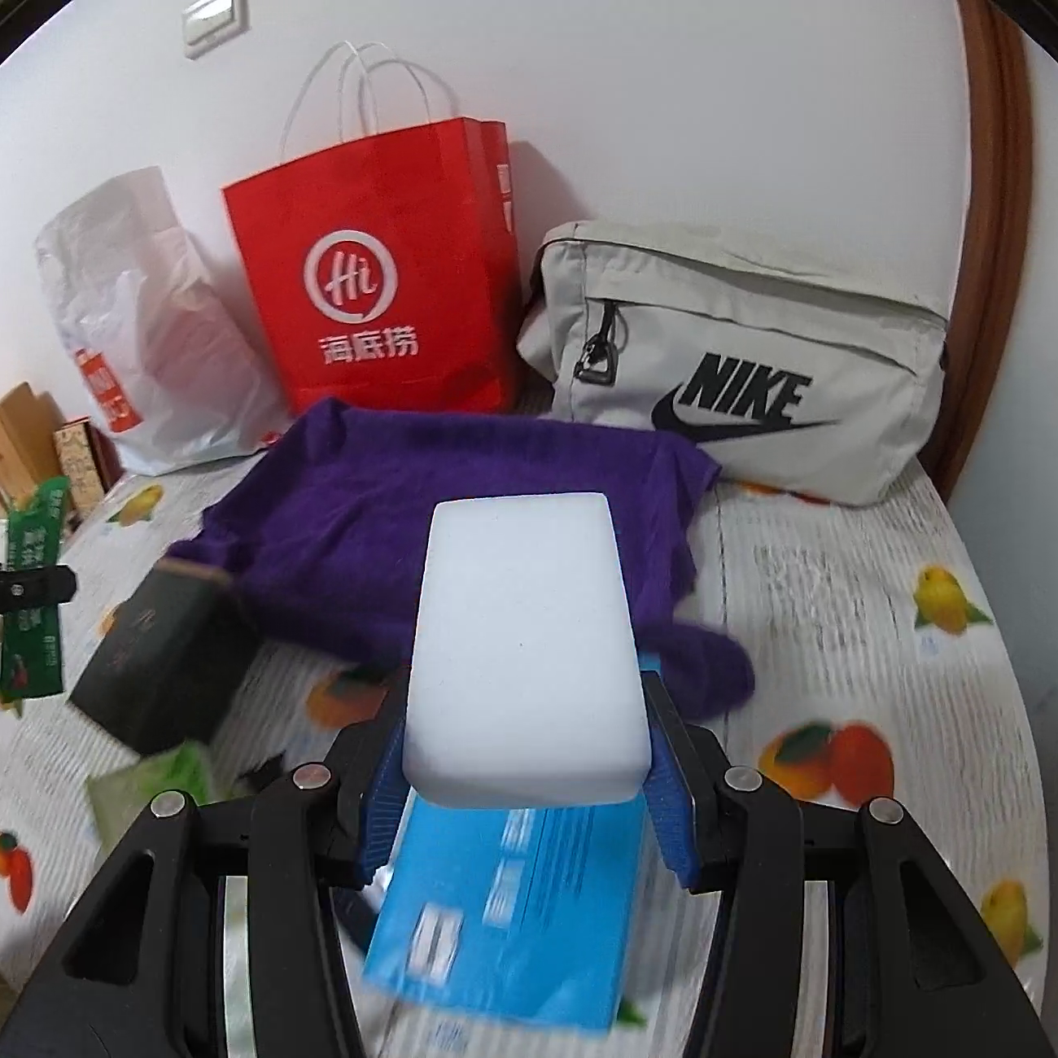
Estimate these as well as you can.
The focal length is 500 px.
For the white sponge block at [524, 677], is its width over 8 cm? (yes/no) no
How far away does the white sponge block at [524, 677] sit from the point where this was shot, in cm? Approximately 10.5 cm.
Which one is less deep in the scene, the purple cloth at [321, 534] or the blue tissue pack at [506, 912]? The blue tissue pack is closer.
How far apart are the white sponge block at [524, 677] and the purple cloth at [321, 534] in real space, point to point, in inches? My estimate is 11.4 in.
